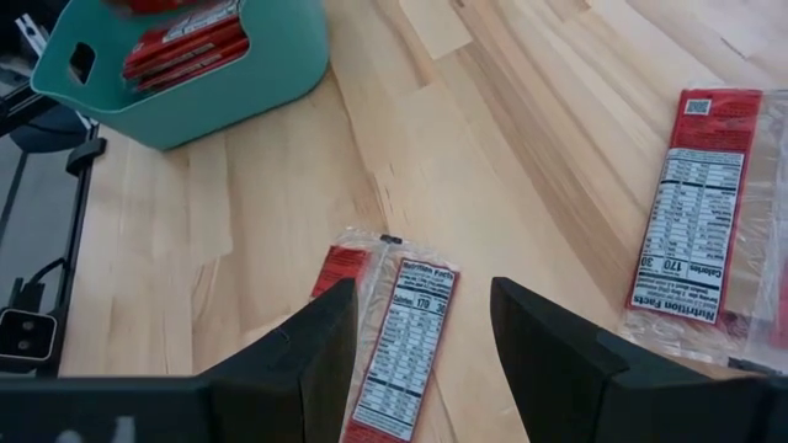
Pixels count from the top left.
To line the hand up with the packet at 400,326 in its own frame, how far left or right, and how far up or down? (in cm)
left: 0.4 cm / down: 10.1 cm
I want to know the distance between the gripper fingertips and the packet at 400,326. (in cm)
16.3 cm
